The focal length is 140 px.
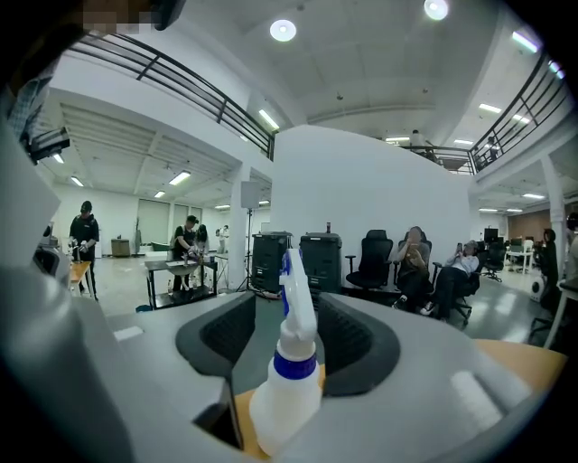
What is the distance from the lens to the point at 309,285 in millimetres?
1617

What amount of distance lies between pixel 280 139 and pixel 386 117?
13.919 feet

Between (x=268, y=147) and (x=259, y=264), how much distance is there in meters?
2.662

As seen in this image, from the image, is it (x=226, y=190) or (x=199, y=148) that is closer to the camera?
(x=199, y=148)

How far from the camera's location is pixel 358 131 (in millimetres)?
4549

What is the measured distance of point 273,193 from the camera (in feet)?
9.207

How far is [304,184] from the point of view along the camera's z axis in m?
2.477

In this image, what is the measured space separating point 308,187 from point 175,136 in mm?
2286

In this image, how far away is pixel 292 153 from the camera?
2642mm

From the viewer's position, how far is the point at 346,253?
6.842 ft

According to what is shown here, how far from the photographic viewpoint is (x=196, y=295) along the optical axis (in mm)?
1581

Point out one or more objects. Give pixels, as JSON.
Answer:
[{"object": "bottle", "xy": [289, 389]}]

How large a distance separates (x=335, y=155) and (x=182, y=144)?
8.555ft

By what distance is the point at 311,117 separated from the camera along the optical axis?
14.289 feet

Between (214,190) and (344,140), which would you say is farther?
(214,190)

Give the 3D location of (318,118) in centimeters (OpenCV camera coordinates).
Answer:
(113.8, -412.6, 430.3)

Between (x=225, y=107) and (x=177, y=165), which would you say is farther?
(x=177, y=165)

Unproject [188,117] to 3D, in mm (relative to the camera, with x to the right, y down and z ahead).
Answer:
(-1389, -1539, 1320)
